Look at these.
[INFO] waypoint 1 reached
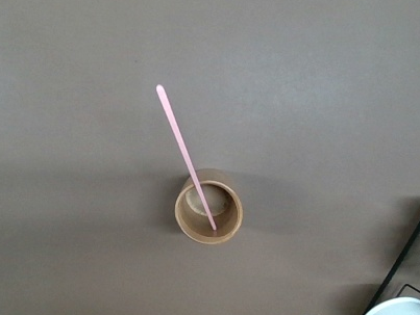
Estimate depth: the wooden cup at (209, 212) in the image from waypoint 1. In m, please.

Roughly 0.577 meters

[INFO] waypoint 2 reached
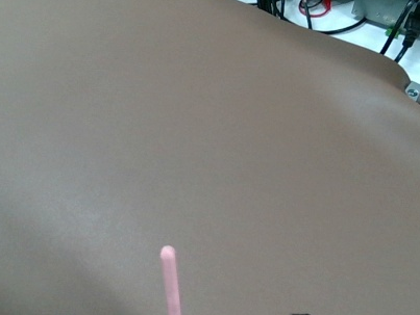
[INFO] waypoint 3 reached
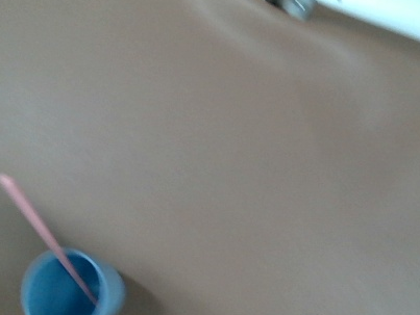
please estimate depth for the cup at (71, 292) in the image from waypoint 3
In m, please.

Roughly 0.429 meters

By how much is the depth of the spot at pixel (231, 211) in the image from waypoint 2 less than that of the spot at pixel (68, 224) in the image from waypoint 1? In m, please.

0.193 meters

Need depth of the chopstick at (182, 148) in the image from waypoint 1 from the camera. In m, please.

Roughly 0.599 meters

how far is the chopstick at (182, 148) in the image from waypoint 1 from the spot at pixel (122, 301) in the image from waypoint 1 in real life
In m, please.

Roughly 0.261 meters

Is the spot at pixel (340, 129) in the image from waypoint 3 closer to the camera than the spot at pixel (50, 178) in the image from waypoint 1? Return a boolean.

True

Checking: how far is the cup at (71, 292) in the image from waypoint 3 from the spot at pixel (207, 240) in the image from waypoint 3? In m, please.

Roughly 0.160 meters

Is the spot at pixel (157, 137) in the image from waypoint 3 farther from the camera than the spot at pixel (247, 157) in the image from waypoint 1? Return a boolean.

False

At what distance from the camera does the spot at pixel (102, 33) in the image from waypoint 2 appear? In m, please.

Roughly 0.609 meters

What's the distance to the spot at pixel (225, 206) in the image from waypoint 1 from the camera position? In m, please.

Roughly 0.582 meters

